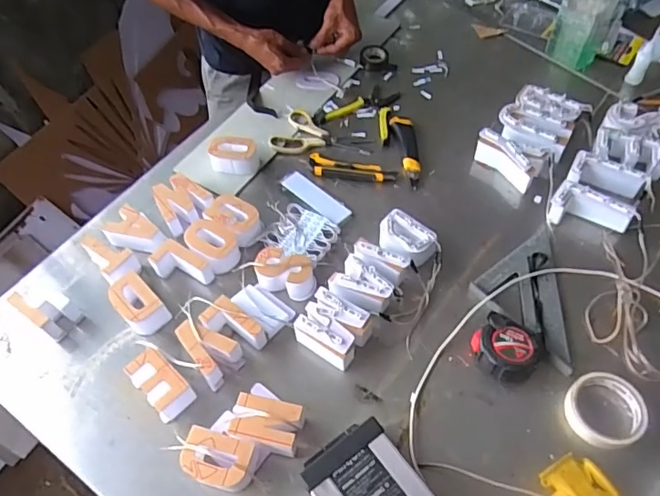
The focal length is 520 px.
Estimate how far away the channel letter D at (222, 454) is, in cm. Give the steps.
Opposite edges: (180, 449), (253, 472)
Real span parallel to the image plane: about 9.1 cm
Apparent span = sqrt((253 - 180)^2 + (472 - 449)^2) = 77 px
Depth = focal length * real span / apparent span = 520 * 9.1 / 77 = 61.5 cm
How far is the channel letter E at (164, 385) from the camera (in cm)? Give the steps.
Opposite edges: (138, 355), (183, 411)
Real span parallel to the image plane: about 9.5 cm
Apparent span = sqrt((183 - 138)^2 + (411 - 355)^2) = 72 px
Depth = focal length * real span / apparent span = 520 * 9.5 / 72 = 68.6 cm
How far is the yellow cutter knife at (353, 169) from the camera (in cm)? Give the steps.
Opposite edges: (309, 162), (396, 180)
Real span parallel to the image plane: about 15.6 cm
Apparent span = sqrt((396 - 309)^2 + (180 - 162)^2) = 89 px
Depth = focal length * real span / apparent span = 520 * 15.6 / 89 = 91.1 cm
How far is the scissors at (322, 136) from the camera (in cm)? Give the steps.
Opposite edges: (270, 148), (359, 135)
Real span parallel to the image plane: about 16.6 cm
Apparent span = sqrt((359 - 270)^2 + (148 - 135)^2) = 90 px
Depth = focal length * real span / apparent span = 520 * 16.6 / 90 = 95.9 cm
